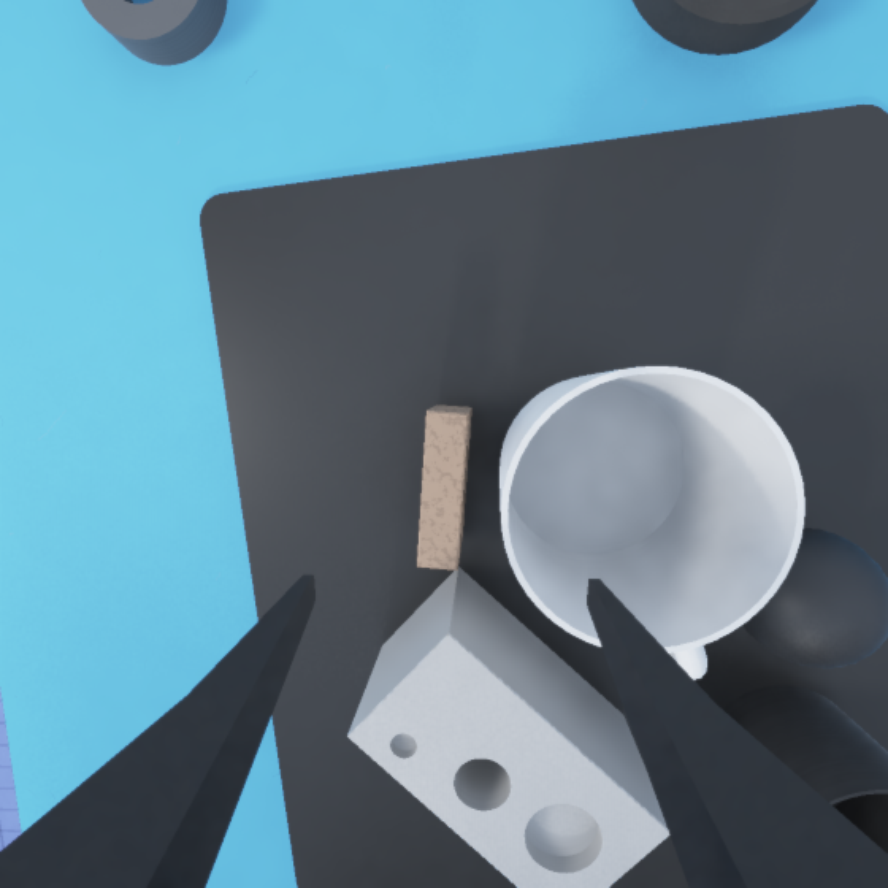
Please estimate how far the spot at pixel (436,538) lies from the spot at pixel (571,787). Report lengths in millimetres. 104
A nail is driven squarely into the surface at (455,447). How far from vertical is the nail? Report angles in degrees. 1
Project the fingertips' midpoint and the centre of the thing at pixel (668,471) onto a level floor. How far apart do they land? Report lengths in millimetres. 62
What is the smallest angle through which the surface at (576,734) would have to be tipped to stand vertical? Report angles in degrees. 1
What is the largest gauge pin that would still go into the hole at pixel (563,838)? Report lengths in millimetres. 29
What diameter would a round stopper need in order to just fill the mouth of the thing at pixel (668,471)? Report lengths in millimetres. 87
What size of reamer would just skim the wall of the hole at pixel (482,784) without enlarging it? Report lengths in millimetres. 22
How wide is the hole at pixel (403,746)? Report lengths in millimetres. 10
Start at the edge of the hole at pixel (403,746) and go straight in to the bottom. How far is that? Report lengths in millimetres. 4
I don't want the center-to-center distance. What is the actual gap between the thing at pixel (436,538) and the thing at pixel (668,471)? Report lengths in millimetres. 14
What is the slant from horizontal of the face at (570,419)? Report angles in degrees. 0
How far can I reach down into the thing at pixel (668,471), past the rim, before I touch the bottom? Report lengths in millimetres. 86
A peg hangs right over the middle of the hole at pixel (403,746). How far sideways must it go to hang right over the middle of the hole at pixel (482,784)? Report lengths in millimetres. 33
